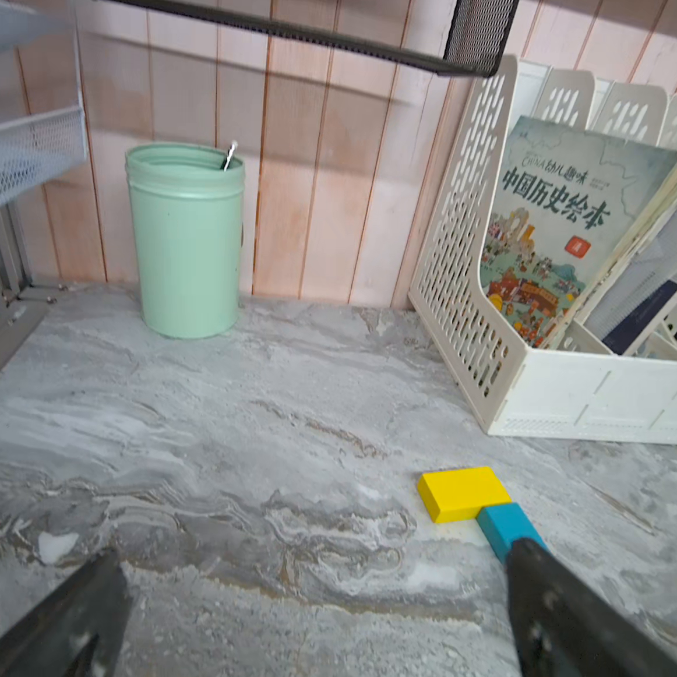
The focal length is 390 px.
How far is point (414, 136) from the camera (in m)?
0.458
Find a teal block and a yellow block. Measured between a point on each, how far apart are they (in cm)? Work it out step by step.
Teal block: at (503, 520), depth ~ 26.8 cm
Yellow block: at (456, 493), depth ~ 28.0 cm
Difference in the image plane ~ 3.1 cm
Depth difference = 28.0 - 26.8 = 1.2 cm
Straight-line distance = sqrt(difference in the image plane**2 + depth difference**2) = sqrt(3.1**2 + 1.2**2) = 3.3 cm
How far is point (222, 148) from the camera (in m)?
0.438
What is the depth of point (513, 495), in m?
0.304
